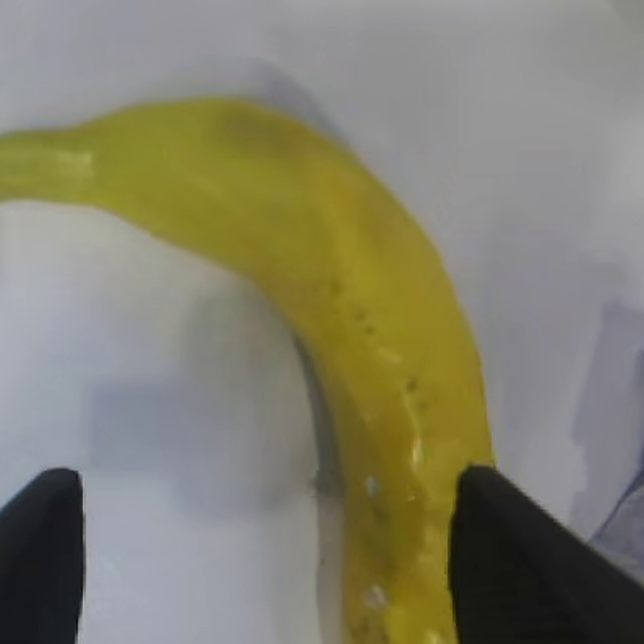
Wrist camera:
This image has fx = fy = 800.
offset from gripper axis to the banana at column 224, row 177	0.9 cm to the left and 4.3 cm up
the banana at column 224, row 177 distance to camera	15.1 cm
